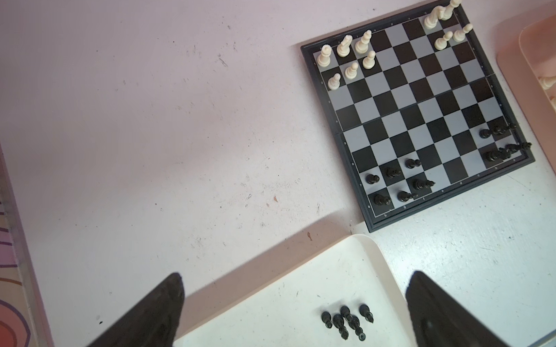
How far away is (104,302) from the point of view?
307mm

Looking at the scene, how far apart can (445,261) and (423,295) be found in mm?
290

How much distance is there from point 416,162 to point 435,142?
0.167 feet

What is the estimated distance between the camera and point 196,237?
1.017 feet

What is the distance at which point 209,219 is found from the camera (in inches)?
12.26

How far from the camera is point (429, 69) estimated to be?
29.8cm

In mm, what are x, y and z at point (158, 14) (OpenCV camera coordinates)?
(-176, -222, 338)

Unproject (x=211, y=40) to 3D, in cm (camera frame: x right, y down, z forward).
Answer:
(-9.7, -18.3, 33.2)

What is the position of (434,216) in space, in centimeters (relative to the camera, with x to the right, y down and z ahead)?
(21.5, 5.5, 30.3)

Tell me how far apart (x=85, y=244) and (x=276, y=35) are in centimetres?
36.6

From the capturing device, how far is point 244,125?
320 mm

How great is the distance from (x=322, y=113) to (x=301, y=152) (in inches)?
2.42

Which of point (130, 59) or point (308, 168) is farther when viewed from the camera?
point (130, 59)

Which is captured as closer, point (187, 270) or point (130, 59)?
point (187, 270)

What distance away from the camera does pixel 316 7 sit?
1.089 ft

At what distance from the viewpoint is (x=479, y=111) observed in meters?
0.292

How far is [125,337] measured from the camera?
74 millimetres

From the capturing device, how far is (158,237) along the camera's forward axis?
0.311m

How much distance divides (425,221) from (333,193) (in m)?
0.131

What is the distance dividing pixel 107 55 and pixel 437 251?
0.527 meters

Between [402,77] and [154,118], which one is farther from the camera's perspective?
[154,118]
